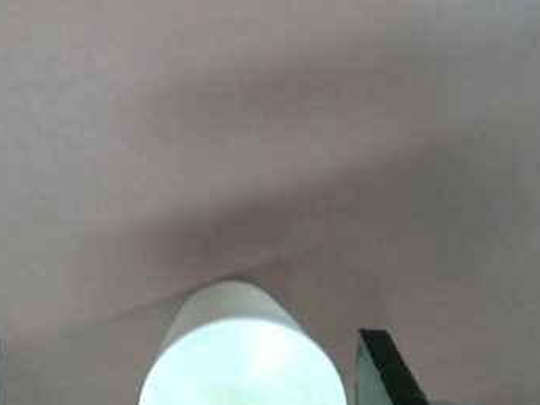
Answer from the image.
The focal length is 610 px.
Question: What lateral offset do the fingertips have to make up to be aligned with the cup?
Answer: I'd say 0.022 meters to the right.

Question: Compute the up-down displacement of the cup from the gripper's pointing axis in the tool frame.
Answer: Shift 0.049 meters down to line up.

